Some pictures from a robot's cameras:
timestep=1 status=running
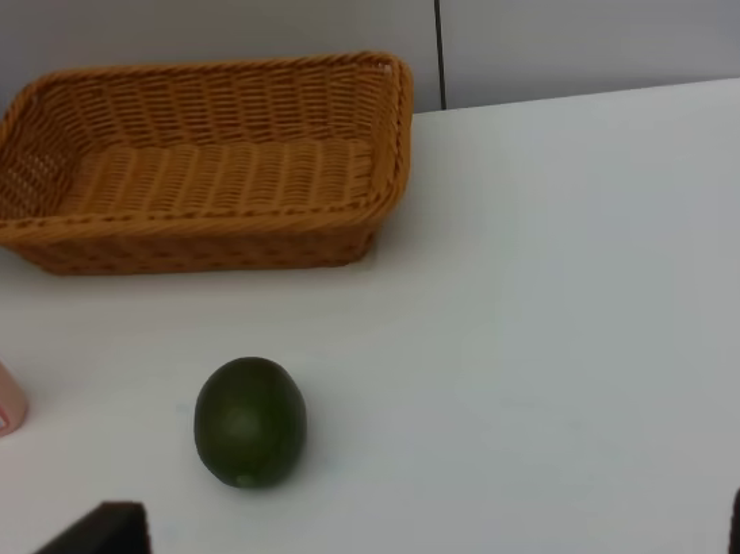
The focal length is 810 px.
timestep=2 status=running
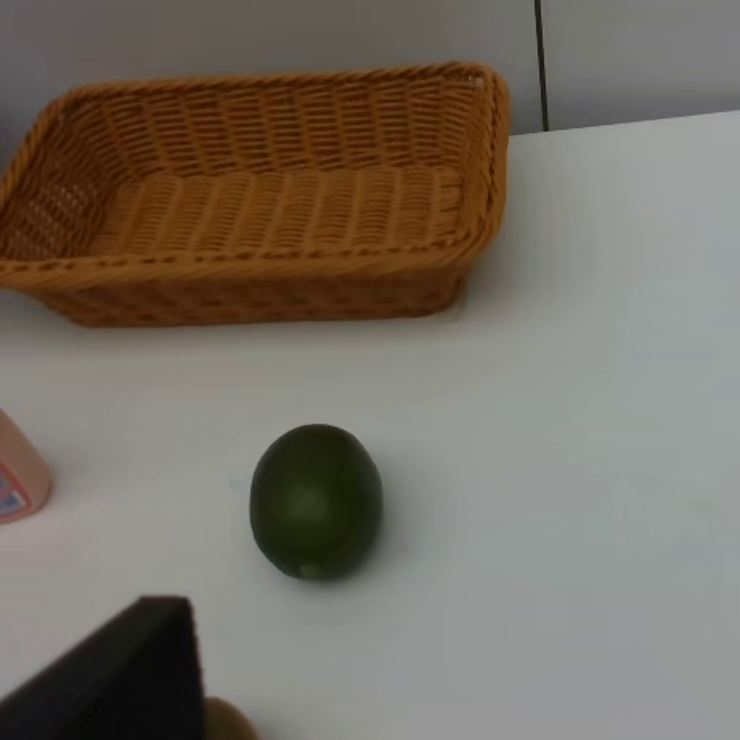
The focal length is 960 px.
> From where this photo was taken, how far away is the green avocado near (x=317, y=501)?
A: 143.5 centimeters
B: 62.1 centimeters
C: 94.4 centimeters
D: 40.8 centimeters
D
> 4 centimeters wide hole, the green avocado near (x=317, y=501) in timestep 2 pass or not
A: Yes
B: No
B
